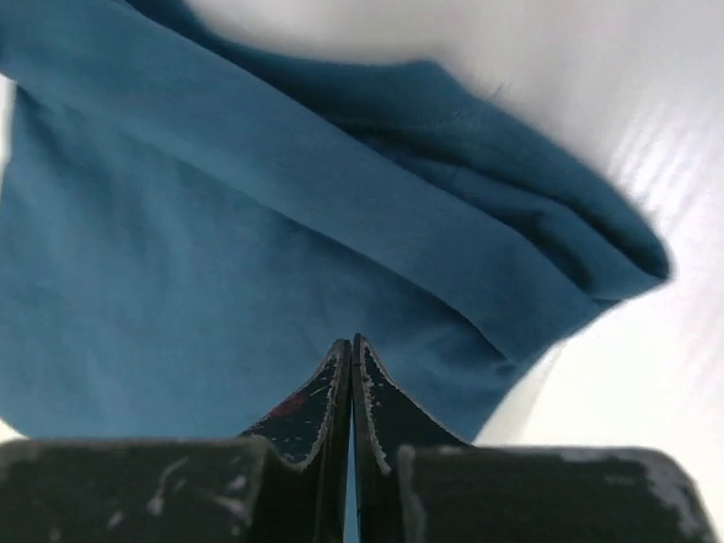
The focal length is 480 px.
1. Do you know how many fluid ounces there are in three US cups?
Three US cups hold 24 US fluid ounces.
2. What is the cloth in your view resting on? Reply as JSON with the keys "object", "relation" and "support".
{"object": "blue cloth", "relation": "on", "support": "white surface"}
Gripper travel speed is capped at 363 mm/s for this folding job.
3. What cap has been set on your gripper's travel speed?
My gripper's travel speed is capped at 363 mm/s.
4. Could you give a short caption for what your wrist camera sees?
Gripper above folded blue fabric
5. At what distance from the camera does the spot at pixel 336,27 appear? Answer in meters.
From the viewpoint of this photo, the spot at pixel 336,27 is 0.159 meters away.
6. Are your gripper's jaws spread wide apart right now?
No, they're nearly closed.
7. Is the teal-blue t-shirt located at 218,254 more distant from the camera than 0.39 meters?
no
